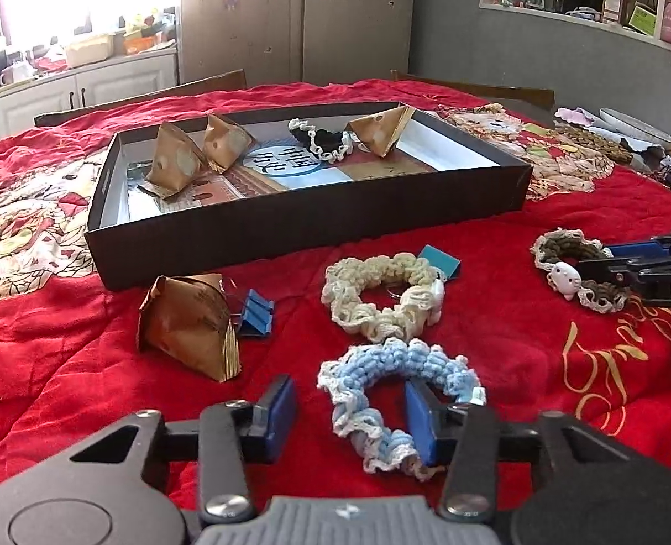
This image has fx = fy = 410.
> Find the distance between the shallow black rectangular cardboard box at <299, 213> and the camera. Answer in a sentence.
The z-distance from the camera to the shallow black rectangular cardboard box at <299, 213> is 239 mm.
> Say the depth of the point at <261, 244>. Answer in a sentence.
From where the picture was taken, the point at <261, 244> is about 240 mm away.
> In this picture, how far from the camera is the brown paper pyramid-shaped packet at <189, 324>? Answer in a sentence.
The estimated depth of the brown paper pyramid-shaped packet at <189, 324> from the camera is 165 mm.
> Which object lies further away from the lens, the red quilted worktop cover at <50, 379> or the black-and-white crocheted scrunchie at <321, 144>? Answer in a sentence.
Comparing the red quilted worktop cover at <50, 379> with the black-and-white crocheted scrunchie at <321, 144>, the object at greater depth is the black-and-white crocheted scrunchie.
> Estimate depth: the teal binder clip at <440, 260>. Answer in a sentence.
From the viewpoint of this photo, the teal binder clip at <440, 260> is 241 mm away.
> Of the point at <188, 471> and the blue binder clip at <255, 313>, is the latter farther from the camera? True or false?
True.
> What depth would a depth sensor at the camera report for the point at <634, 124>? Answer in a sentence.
The camera is separated from the point at <634, 124> by 710 mm.
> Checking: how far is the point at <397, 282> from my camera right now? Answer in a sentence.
From where the picture was taken, the point at <397, 282> is about 224 mm away.
